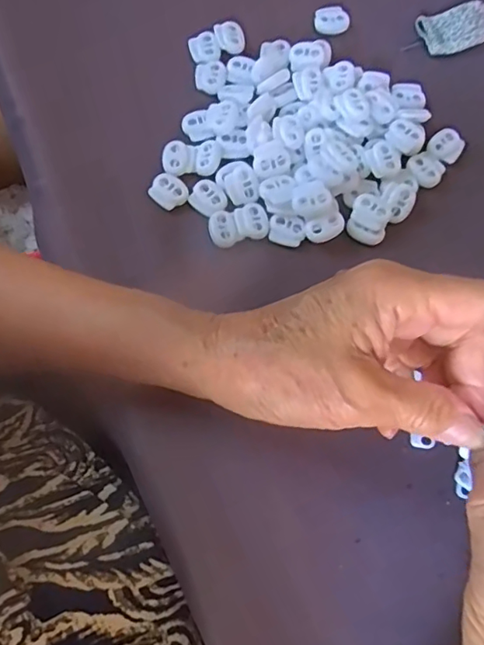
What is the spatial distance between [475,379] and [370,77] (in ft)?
0.69

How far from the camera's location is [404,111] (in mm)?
336

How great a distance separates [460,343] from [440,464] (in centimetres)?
8.4

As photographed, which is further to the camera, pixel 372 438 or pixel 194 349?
pixel 372 438

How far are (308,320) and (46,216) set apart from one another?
0.20 metres

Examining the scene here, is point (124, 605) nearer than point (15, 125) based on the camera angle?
Yes

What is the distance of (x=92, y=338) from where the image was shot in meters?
0.23

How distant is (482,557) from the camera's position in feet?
0.63

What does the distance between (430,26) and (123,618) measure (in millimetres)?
398

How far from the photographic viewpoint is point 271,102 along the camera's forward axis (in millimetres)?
337

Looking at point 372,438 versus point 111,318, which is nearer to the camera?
point 111,318

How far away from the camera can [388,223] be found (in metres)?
0.32

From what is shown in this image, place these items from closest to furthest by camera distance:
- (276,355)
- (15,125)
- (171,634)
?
(276,355) → (171,634) → (15,125)

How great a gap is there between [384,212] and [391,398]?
14.4 centimetres

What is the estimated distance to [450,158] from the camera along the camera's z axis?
0.34 m

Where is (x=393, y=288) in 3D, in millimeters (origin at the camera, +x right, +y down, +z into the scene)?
(58, -13, 209)

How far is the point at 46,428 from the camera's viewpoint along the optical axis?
0.30 metres

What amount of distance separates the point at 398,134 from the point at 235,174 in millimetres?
103

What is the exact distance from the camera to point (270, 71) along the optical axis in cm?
34.1

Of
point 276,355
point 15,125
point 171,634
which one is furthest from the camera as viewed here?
point 15,125

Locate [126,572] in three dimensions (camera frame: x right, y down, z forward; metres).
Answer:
(-0.059, 0.127, 0.259)

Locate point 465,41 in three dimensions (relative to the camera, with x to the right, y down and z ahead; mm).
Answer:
(143, -180, 365)

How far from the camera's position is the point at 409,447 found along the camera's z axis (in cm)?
28.2
